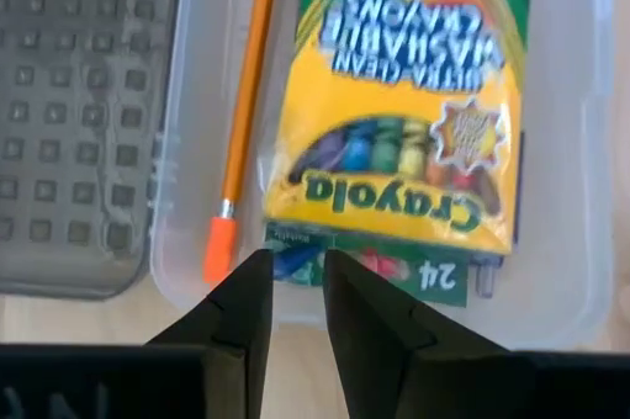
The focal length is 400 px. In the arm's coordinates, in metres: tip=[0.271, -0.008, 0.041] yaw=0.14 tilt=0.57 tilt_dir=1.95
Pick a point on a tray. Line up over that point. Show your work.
Tray: at (593, 222)
Spot straight below the gripper: (306, 273)
Error right in the image ≈ 0.108 m
Error up in the image ≈ 0.019 m
Image right, in the arm's axes = (cos(yaw), sin(yaw)) = (cos(0.14), sin(0.14)) = (0.990, 0.140)
Image up, in the arm's axes = (-sin(yaw), cos(yaw)) = (-0.140, 0.990)
Move = error right × image right + error up × image up = 0.108 × (0.990, 0.140) + 0.019 × (-0.140, 0.990) = (0.104, 0.034) m
New position = tip + move = (0.271, -0.008) + (0.104, 0.034) = (0.375, 0.026) m
Length of the move = √(0.104² + 0.034²) = 0.109 m
Lined up to begin with (within 0.02 m)? 0.109 ≥ 0.02, so no
